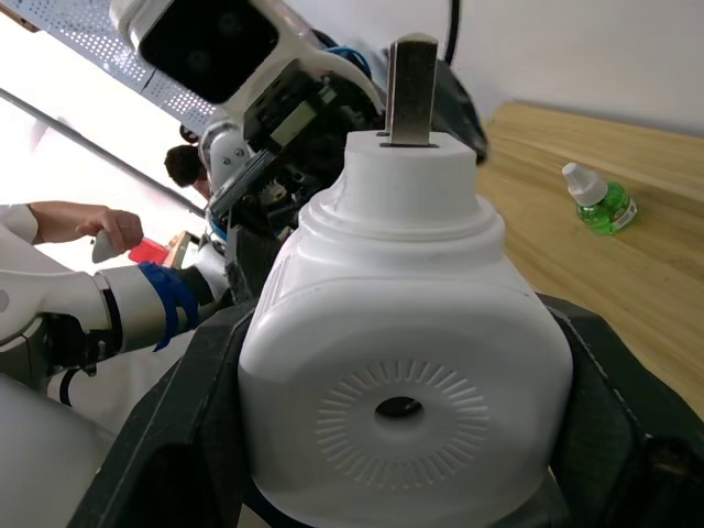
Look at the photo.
Question: How far off is pixel (319, 266) from whoever took this picture? Round it. Say it as you would aloud.
Answer: three inches

Question: So how far away from us is pixel (319, 396) in this picture? Round it. Say it as you would aloud.
Answer: three inches

Question: Please report the distance between the lens and pixel (425, 483). Round it. Say it as you would aloud.
Answer: three inches

Question: distance camera pixel (370, 227)
Round it. Say it as you would aloud.
Answer: three inches

Question: Tell me how far into the scene pixel (272, 205) sits, measured from the camera. Round it. Say it as you would aloud.
Answer: seven inches

Question: Estimate the distance from the camera to pixel (691, 372). Round it. Say it as you would aloud.
Answer: thirteen inches

Question: Estimate the camera's range to pixel (278, 498). Round it. Say it as you would aloud.
Answer: three inches

